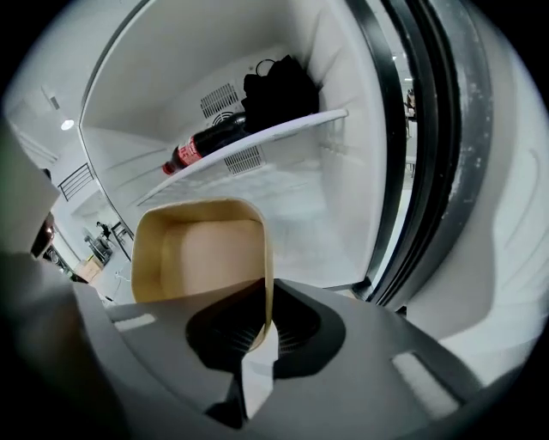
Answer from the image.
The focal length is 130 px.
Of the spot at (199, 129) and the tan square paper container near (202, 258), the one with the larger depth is the spot at (199, 129).
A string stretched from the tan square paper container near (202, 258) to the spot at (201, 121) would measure 301 mm.
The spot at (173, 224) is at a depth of 143 mm.
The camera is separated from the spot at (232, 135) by 199 mm.
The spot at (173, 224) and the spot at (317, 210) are 309 mm apart.
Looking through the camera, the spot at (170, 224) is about 142 mm away.
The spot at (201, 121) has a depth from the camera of 240 mm.
